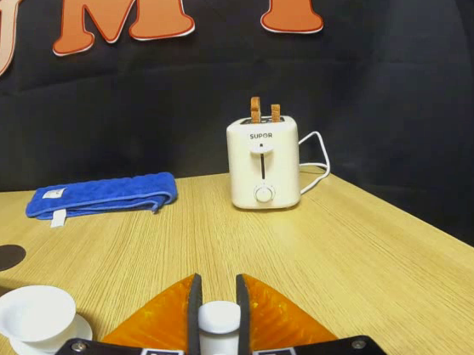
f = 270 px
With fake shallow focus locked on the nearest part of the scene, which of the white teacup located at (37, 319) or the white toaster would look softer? the white toaster
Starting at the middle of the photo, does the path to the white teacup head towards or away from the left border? towards
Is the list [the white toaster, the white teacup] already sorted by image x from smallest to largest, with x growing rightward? no
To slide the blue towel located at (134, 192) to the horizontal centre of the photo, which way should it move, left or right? right
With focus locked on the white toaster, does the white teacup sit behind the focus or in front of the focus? in front of the focus
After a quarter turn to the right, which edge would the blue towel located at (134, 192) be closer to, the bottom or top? top
